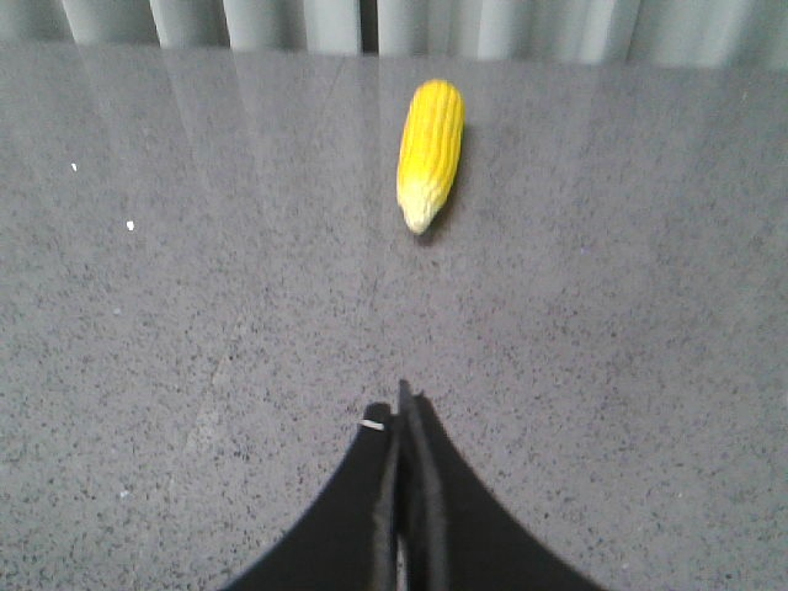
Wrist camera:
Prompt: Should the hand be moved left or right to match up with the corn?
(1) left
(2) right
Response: 2

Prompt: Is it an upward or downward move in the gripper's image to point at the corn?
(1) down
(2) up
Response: 2

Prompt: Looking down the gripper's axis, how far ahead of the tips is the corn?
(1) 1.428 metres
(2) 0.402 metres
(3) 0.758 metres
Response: 2

